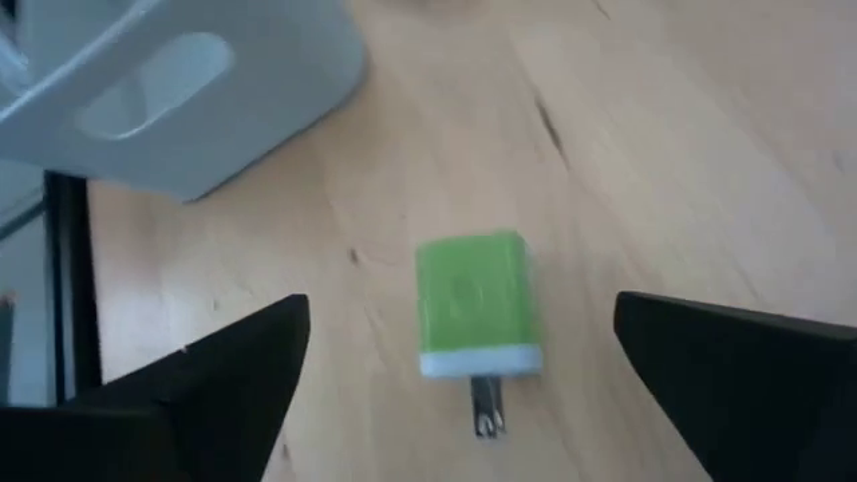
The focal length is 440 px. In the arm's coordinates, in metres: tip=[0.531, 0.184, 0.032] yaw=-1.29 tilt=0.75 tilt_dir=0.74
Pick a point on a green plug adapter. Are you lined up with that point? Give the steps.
Green plug adapter: pixel (477, 311)
Where the gripper would land if lowered vertically: (475, 315)
Gap right in the picture ~ 0.000 m
Gap up in the picture ~ 0.001 m
Picture right, in the arm's axes = (cos(yaw), sin(yaw)) = (cos(-1.29), sin(-1.29)) = (0.277, -0.961)
Picture up, in the arm's axes = (-sin(yaw), cos(yaw)) = (0.961, 0.277)
Move = gap right * picture right + gap up * picture up = 0.000 * (0.277, -0.961) + 0.001 * (0.961, 0.277) = (0.001, 0.000) m
Target = tip + move = (0.531, 0.184) + (0.001, 0.000) = (0.532, 0.184) m
Distance to move = sqrt(0.001**2 + 0.000**2) = 0.001 m
Lined up (within 0.02 m)? 0.001 < 0.02, so yes
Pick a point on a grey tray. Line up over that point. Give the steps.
Grey tray: pixel (147, 81)
Where the gripper would land if lowered vertically: (475, 315)
Gap right in the picture ~ -0.193 m
Gap up in the picture ~ 0.142 m
Picture right, in the arm's axes = (cos(yaw), sin(yaw)) = (cos(-1.29), sin(-1.29)) = (0.277, -0.961)
Picture up, in the arm's axes = (-sin(yaw), cos(yaw)) = (0.961, 0.277)
Move = gap right * picture right + gap up * picture up = -0.193 * (0.277, -0.961) + 0.142 * (0.961, 0.277) = (0.083, 0.225) m
Target = tip + move = (0.531, 0.184) + (0.083, 0.225) = (0.614, 0.409) m
Distance to move = sqrt(0.083**2 + 0.225**2) = 0.240 m
Lined up to begin with (within 0.02 m)? 0.240 >= 0.02, so no
